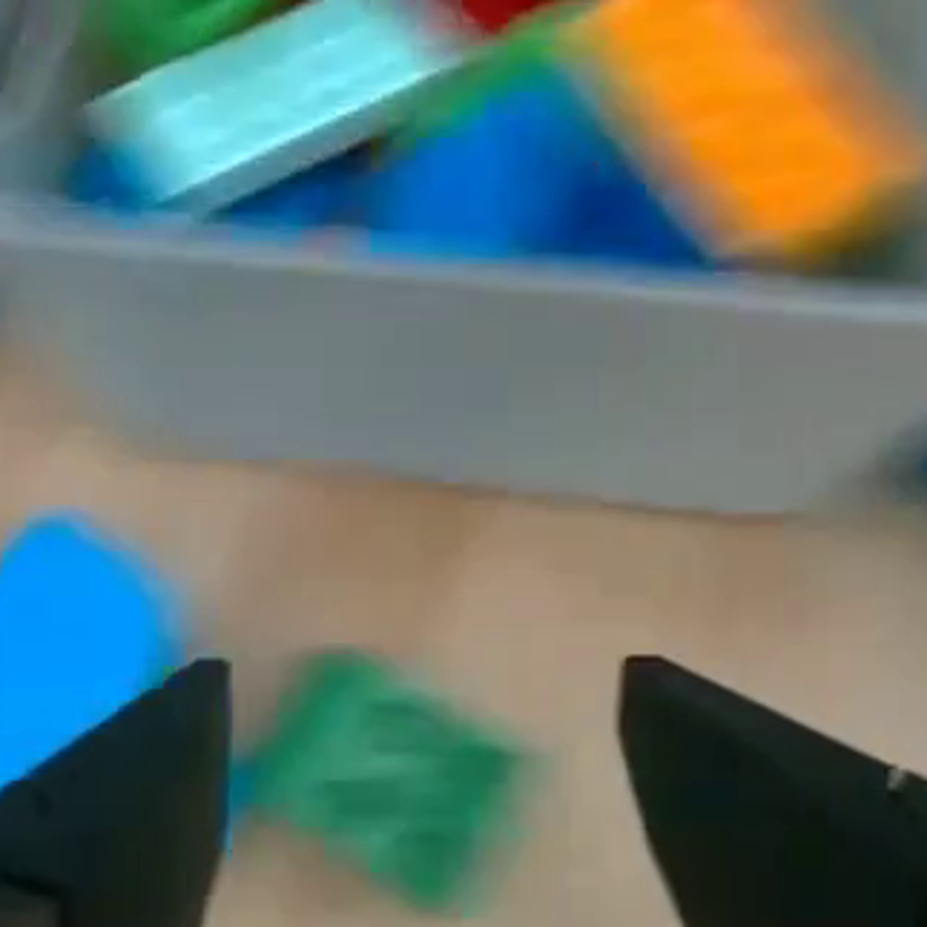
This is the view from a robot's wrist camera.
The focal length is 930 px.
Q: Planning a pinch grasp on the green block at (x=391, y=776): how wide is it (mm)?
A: Around 32 millimetres, I'd say.
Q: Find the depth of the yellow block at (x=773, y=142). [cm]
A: 17.5 centimetres or so.
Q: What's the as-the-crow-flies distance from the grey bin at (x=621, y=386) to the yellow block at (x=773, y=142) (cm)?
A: approx 6.6 centimetres
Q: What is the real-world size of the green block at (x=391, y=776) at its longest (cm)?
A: 4.5 centimetres, roughly.
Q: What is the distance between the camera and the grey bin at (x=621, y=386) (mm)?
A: Approximately 152 millimetres.
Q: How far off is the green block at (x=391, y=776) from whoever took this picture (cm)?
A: About 16.5 centimetres.
